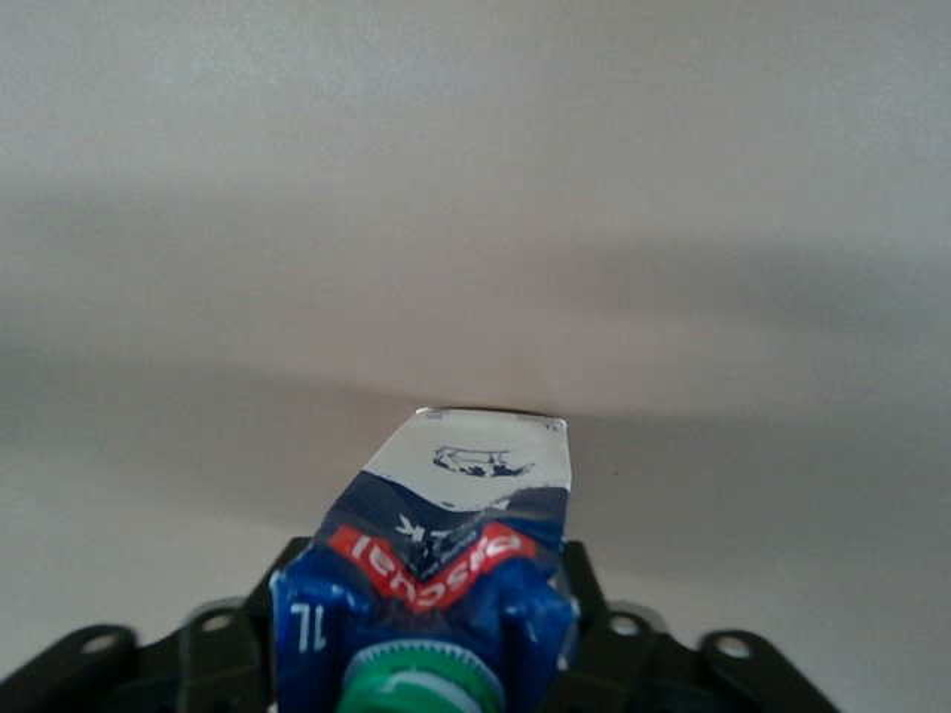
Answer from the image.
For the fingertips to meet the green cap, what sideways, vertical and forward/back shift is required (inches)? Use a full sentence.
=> The end effector reaches the green cap with its fingertips after moving 0.2 inches to the left, 0.1 inches down and 1.6 inches back.
